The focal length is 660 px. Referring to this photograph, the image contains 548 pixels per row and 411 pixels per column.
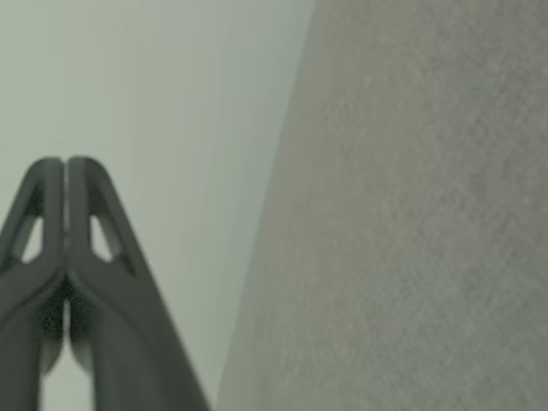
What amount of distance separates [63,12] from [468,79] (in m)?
0.431

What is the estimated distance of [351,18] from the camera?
335 mm

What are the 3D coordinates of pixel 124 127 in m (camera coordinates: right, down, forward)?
(-0.150, -0.081, 0.668)

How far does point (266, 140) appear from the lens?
717 millimetres

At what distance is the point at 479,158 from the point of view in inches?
9.43

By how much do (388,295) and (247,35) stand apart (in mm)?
393

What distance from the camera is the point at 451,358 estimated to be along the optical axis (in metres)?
0.259

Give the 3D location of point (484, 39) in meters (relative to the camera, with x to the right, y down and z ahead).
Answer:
(0.065, -0.054, 0.235)

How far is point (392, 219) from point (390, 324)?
4.4cm

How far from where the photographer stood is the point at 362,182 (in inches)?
12.75

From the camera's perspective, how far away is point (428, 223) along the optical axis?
10.62 inches

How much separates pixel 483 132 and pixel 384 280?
0.294 ft

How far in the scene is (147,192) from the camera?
734 millimetres

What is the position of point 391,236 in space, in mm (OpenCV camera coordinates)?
(45, 12, 299)

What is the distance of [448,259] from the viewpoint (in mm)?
258

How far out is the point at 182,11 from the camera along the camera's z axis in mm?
598

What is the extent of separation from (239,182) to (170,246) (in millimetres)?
121
